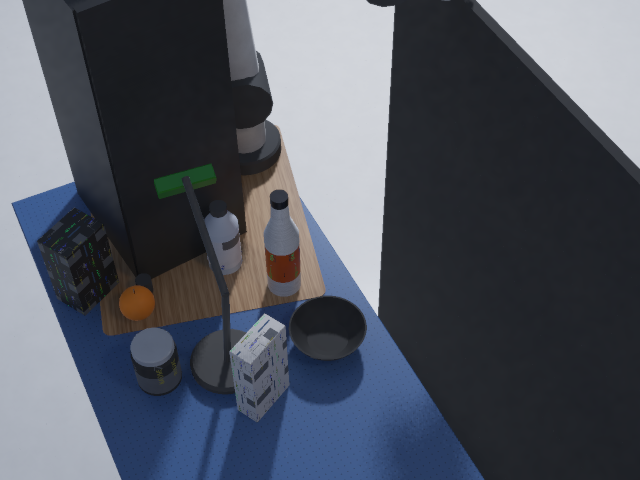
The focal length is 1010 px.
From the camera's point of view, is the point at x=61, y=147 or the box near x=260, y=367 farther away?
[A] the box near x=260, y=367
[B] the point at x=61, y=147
B
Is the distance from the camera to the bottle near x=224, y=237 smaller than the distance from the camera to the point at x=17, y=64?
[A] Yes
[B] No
A
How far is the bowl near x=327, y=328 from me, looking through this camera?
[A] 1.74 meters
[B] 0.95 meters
A
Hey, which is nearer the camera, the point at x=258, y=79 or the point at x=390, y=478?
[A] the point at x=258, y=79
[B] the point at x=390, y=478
B
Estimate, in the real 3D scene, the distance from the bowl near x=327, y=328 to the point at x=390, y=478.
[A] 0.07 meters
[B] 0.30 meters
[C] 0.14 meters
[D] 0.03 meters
B
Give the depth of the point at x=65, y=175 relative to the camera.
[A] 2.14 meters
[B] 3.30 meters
B
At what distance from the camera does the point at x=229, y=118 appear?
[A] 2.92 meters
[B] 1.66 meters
B
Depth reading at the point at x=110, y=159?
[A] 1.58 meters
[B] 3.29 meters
A
